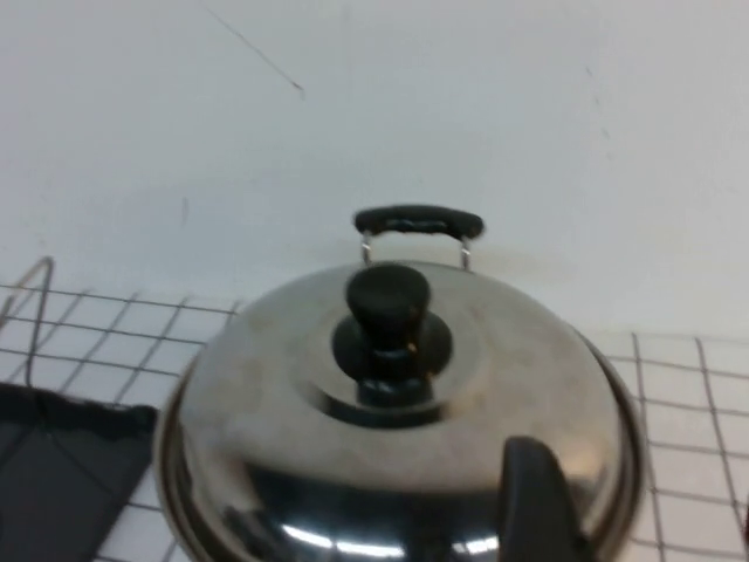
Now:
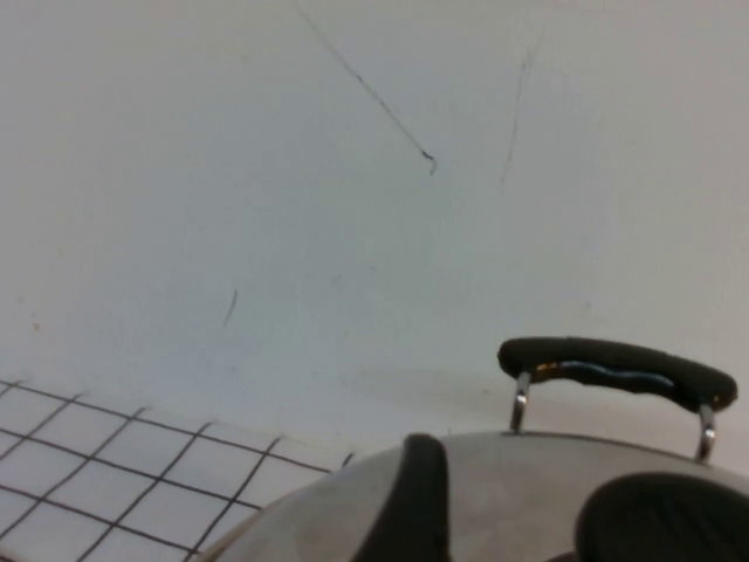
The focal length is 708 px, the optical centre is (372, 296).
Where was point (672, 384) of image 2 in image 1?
[446, 225]
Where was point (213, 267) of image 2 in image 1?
[167, 186]
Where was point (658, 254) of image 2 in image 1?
[456, 140]
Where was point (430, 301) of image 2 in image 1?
[321, 189]
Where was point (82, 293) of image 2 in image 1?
[75, 217]
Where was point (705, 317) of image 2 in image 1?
[491, 176]
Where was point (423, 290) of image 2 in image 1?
[315, 183]
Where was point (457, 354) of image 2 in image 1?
[346, 222]
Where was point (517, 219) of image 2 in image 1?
[367, 127]
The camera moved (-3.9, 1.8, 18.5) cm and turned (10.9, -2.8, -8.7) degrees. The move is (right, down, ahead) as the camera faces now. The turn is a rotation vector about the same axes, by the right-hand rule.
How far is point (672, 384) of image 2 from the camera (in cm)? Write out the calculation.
Same point in image 1: (446, 225)
Lens distortion: small
Corrected for the turn = (446, 225) rotated by (-10.9, 2.8, 8.7) degrees = (481, 374)
Shift in x = 481 - 672 = -191 px
Pixels from centre = 481 - 372 = 109 px
Depth = (focal length × move right - pixels from centre × move ahead) / shift = (708 × (-3.9) - 109 × 18.5) / (-191) = (-2761.2 - 2016.5) / (-191) = -4777.7 / (-191) = 25.0 cm
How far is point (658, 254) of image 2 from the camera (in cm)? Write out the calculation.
Same point in image 1: (456, 140)
Lens distortion: small
Corrected for the turn = (456, 140) rotated by (-10.9, 2.8, 8.7) degrees = (501, 293)
Shift in x = 501 - 658 = -157 px
Pixels from centre = 501 - 372 = 129 px
Depth = (focal length × move right - pixels from centre × move ahead) / shift = (708 × (-3.9) - 129 × 18.5) / (-157) = (-2761.2 - 2386.5) / (-157) = -5147.7 / (-157) = 32.8 cm
